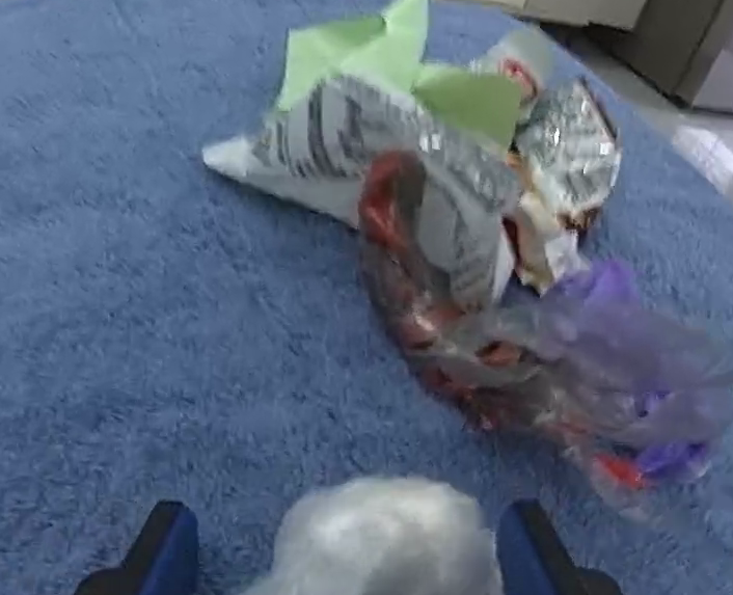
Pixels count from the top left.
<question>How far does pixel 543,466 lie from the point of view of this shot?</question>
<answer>16.4 centimeters</answer>
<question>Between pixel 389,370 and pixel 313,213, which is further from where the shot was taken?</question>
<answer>Pixel 313,213</answer>
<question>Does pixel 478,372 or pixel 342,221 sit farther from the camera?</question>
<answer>Pixel 342,221</answer>
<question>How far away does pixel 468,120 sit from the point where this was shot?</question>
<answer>22.5 centimeters</answer>
